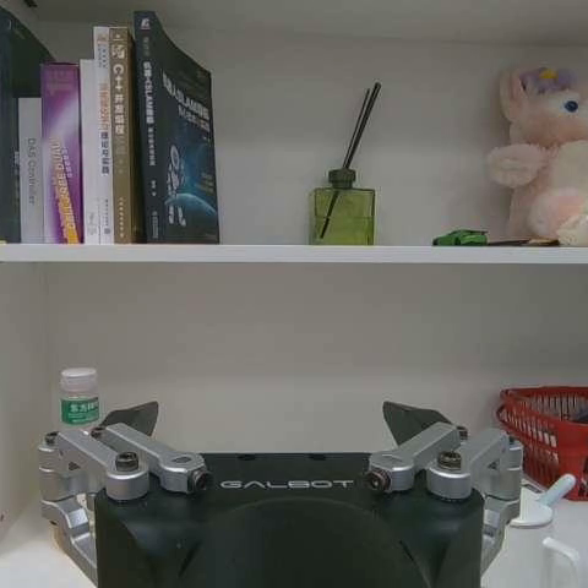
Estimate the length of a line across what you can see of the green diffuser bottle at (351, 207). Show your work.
Real span ~ 9.5 cm
Edge pixels: (311, 207), (375, 207)
Apparent span = 375 - 311 = 64 px
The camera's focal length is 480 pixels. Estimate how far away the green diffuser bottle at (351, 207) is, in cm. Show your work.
Depth = focal length * real span / apparent span = 480 * 9.5 / 64 = 71.2 cm
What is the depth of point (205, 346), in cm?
75.7
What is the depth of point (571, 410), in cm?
80.6
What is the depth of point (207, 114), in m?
0.69
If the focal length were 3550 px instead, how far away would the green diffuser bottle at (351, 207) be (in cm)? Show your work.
Depth = focal length * real span / apparent span = 3550 * 9.5 / 64 = 527.0 cm
